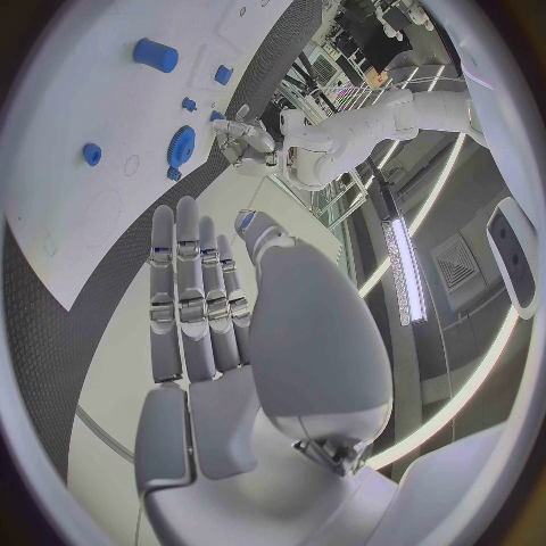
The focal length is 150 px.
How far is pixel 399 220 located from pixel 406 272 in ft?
0.62

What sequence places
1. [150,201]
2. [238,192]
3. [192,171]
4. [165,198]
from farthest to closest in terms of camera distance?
[238,192] → [192,171] → [165,198] → [150,201]

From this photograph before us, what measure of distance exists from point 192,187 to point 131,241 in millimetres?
229

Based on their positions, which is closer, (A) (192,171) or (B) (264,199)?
(A) (192,171)

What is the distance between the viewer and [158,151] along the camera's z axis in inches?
6.41

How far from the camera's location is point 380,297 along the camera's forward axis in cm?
203.1

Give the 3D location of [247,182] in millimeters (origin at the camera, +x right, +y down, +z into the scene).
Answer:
(-188, -653, 1294)

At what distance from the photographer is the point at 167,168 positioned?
21.2 cm

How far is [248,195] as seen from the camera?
1.33m

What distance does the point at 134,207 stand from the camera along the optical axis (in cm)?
17.6

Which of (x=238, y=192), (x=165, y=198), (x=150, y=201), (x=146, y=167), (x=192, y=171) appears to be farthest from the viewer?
(x=238, y=192)

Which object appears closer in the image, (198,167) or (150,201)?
(150,201)

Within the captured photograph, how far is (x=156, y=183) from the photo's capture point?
0.20 m

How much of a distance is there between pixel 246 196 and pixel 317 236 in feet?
2.38

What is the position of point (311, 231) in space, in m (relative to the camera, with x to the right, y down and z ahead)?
(0.396, -0.306, 1.371)

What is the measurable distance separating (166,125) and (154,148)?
30mm

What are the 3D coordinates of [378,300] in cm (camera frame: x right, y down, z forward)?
(170.1, 34.8, 201.5)

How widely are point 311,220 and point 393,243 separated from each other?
87.4 cm

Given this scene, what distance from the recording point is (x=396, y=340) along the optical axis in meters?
1.71

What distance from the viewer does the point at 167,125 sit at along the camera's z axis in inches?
5.79

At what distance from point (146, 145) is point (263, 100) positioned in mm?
520

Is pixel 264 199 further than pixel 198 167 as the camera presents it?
Yes

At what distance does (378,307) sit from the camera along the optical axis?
1.98 metres
